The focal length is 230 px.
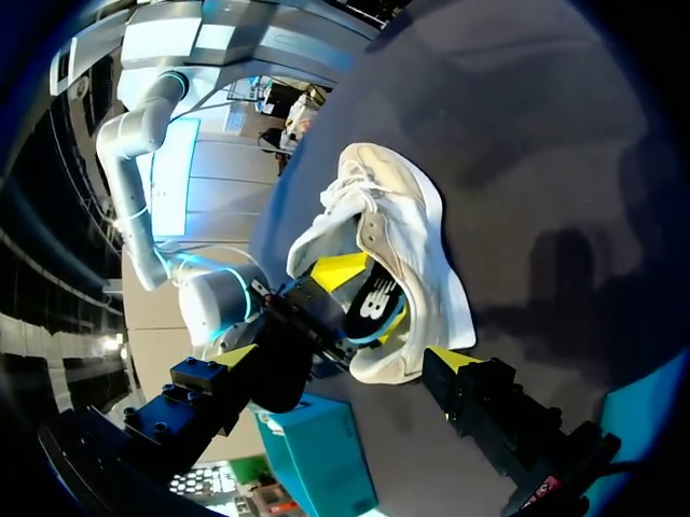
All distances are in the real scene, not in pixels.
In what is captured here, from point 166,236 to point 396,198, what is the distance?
211.3 cm

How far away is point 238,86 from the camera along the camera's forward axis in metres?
1.853

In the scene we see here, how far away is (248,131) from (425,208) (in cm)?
316.0

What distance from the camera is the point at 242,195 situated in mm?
2338

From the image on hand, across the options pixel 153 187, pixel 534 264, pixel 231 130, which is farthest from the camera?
pixel 231 130

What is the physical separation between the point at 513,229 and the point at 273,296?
0.758 feet

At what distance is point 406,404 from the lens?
266mm

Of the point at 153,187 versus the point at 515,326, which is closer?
the point at 515,326

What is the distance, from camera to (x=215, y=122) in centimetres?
221.9

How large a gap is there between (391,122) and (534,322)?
311 millimetres

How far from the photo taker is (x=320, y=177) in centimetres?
45.4

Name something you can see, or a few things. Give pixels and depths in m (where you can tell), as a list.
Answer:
- shoe (410, 215): 0.196 m
- insole (373, 307)

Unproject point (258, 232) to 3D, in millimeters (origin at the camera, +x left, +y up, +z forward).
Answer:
(349, 131, 888)

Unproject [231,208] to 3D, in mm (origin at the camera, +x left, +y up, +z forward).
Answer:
(1221, 607, 2232)

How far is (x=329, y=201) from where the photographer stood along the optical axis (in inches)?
9.61

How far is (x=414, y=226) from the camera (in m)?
0.194

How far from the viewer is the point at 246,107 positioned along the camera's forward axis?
89.10 inches

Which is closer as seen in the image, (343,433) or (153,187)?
(343,433)
